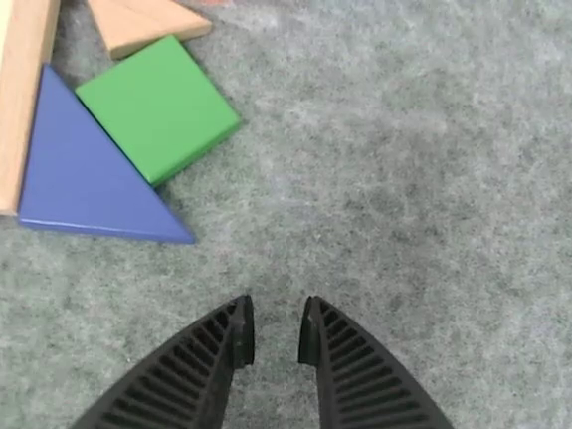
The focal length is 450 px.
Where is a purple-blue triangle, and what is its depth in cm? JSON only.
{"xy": [85, 178], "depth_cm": 12.8}
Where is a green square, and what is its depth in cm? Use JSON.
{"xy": [156, 105], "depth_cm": 13.7}
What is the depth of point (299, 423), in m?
0.142
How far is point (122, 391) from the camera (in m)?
0.087
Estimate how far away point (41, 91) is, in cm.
12.9
